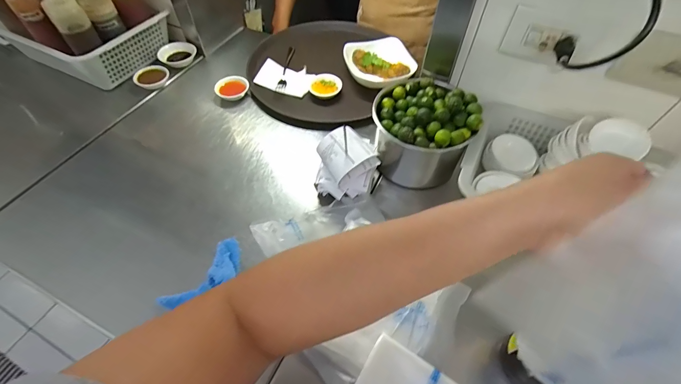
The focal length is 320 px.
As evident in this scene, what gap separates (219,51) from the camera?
2.815ft

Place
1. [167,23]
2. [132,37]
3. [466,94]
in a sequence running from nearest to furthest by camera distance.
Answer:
[466,94]
[132,37]
[167,23]

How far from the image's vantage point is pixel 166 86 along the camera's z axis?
2.528ft

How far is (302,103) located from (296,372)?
0.56 m

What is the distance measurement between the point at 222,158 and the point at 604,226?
23.59 inches

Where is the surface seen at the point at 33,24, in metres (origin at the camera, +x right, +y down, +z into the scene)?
(-0.656, -0.357, 0.683)

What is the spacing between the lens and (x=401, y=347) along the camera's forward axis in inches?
16.02

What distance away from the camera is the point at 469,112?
0.51m

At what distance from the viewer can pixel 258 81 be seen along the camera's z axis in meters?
0.75

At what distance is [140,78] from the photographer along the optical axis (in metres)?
0.76

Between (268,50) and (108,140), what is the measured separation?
425 millimetres

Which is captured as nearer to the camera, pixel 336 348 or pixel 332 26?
pixel 336 348

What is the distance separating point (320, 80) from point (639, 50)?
548mm

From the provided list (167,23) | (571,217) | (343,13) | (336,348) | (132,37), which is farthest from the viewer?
(343,13)

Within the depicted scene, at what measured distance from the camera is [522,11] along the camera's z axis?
0.46 m

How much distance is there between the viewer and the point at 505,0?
1.523 feet

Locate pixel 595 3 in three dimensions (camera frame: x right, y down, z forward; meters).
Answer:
(0.339, -0.249, 0.424)

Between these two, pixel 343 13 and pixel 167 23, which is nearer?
pixel 167 23

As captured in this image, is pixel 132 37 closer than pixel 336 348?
No

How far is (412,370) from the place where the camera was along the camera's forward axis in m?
0.40

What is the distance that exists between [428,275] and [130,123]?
2.588ft

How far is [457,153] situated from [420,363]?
0.33 m

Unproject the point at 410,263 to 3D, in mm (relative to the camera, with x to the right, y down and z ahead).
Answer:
(46, 47, 210)
